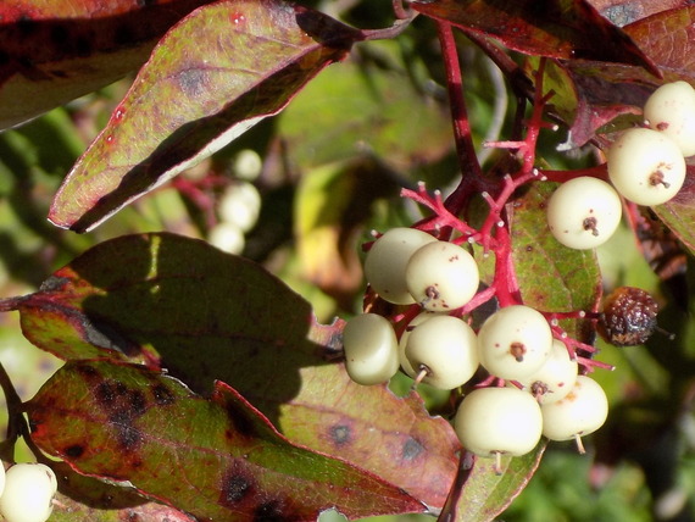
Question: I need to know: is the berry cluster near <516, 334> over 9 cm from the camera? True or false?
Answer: true

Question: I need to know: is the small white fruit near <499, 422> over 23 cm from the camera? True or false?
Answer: false

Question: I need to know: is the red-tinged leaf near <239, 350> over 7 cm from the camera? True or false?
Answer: true

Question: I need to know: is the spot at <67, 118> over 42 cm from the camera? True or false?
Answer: false

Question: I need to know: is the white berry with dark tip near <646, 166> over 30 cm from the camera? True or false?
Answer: false

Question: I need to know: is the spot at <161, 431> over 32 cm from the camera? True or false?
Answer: false

